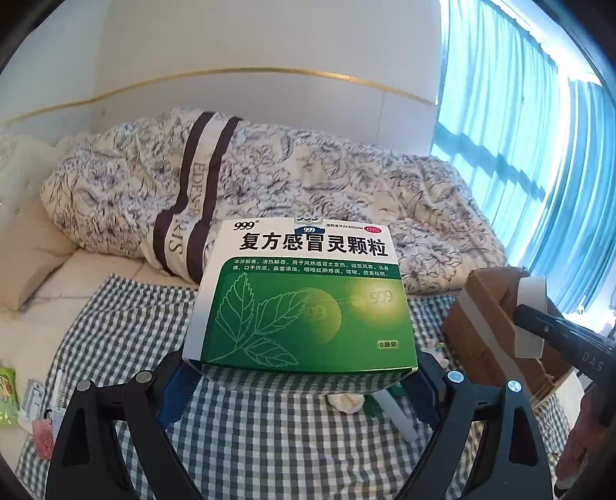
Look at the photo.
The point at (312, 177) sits 670 mm from the camera.
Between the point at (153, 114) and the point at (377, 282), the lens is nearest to the point at (377, 282).
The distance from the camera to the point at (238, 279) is 96 mm.
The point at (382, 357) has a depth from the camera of 77 mm.
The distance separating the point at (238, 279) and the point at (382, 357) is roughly 64 mm.
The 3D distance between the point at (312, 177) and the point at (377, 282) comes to 632 mm.
